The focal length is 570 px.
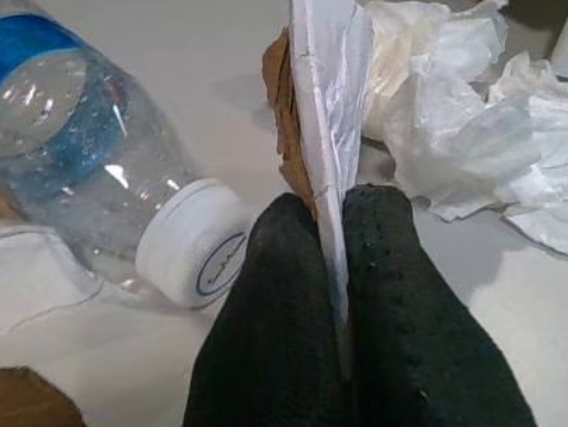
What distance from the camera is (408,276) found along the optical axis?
7.0cm

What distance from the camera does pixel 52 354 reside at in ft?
0.440

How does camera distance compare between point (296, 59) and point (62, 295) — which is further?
point (62, 295)

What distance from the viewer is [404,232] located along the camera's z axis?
0.078m

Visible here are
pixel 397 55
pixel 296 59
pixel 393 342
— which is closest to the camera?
pixel 393 342

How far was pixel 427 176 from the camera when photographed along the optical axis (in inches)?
6.41

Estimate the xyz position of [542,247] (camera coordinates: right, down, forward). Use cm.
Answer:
(7.2, 1.0, 15.9)

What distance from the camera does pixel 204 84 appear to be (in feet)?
0.771

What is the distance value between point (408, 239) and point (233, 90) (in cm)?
16.7

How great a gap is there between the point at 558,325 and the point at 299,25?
0.341ft

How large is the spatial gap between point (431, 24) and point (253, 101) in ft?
0.246

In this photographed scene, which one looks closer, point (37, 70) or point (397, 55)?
point (37, 70)

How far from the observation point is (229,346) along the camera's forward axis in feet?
0.212

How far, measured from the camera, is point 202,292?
147 millimetres

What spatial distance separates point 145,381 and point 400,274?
8.6 centimetres

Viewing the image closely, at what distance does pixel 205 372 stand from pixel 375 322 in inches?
0.79

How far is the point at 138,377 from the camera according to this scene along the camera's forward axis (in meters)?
0.135

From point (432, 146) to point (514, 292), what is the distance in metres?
0.044

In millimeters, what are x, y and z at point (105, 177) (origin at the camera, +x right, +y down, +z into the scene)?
(-47, -9, 148)

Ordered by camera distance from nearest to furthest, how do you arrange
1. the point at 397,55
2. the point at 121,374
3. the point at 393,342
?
the point at 393,342 → the point at 121,374 → the point at 397,55

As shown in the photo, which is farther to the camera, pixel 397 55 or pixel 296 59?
pixel 397 55

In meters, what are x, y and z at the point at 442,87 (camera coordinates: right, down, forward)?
(0.042, -0.033, 0.148)

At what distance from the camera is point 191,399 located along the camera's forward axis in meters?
0.064
